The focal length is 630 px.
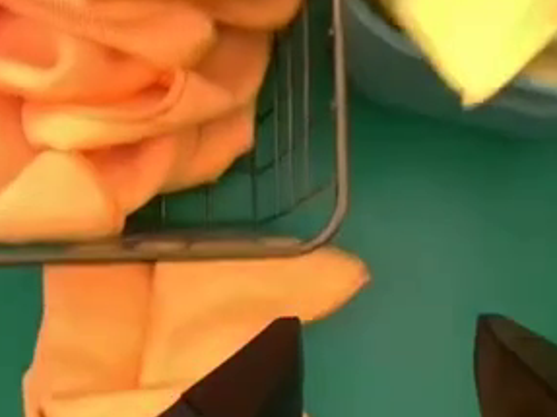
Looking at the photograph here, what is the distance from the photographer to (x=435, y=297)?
13.97 inches

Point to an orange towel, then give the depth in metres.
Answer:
(162,357), 0.316 metres

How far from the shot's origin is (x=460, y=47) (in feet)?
0.792

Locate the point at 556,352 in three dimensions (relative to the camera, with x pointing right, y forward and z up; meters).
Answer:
(0.039, 0.084, -0.020)

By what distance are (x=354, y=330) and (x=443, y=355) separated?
0.054 meters

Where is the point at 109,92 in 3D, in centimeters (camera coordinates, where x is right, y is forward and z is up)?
(-7.4, 28.8, 5.1)

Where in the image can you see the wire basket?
(338, 115)

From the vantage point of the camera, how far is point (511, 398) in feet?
0.278

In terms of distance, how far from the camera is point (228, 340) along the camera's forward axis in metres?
0.318

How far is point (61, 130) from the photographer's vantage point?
27.8 centimetres

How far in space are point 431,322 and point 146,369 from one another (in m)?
0.159

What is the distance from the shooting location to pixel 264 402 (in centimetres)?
7.2

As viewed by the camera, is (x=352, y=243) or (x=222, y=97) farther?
(x=352, y=243)

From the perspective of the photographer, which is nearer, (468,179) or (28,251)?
(28,251)

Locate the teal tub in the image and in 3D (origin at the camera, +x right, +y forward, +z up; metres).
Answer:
(542, 86), at (0.114, 0.268, 0.053)

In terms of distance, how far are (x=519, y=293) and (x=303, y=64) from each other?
182 mm

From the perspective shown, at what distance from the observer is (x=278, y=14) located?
28.3 centimetres

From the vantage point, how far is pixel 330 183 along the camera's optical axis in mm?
357

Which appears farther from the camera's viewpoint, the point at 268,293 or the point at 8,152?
the point at 268,293

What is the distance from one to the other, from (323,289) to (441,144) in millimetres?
115
